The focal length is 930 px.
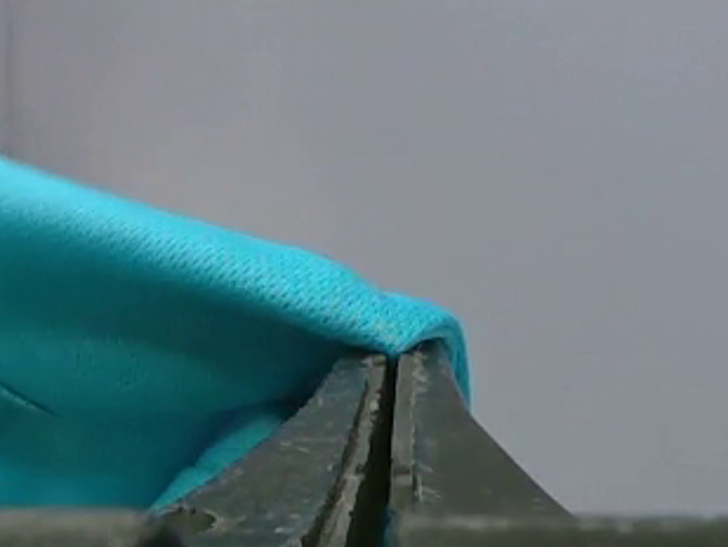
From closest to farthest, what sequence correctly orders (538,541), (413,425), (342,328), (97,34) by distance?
(538,541), (413,425), (342,328), (97,34)

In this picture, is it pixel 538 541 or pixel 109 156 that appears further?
pixel 109 156

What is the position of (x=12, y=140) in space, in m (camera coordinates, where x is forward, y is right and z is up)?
(1.163, -0.429, 0.164)

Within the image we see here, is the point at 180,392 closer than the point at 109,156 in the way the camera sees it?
Yes

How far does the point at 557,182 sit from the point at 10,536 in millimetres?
717

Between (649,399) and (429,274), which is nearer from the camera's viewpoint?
(649,399)

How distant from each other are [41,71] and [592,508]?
761mm

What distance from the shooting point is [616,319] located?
0.746 meters

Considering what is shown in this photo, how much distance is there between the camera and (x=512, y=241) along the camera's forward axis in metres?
0.776

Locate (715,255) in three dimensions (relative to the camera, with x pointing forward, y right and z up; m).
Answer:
(0.674, 0.262, 0.013)

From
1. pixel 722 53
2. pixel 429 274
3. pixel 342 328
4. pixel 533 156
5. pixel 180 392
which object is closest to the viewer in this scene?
pixel 342 328

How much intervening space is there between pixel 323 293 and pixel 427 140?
663 millimetres

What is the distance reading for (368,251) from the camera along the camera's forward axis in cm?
87.8

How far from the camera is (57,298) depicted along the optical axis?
160 mm

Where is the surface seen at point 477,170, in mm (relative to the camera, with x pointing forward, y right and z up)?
(768, 95, 86)

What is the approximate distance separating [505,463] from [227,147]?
0.868 metres

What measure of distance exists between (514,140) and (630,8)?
143 mm

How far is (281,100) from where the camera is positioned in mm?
866

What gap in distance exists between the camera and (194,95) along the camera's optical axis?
3.057ft

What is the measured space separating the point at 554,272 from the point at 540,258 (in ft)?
0.054

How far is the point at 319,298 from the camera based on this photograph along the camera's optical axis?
0.136 m

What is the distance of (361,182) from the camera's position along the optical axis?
2.782 feet

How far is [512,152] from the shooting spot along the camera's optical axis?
0.741 meters
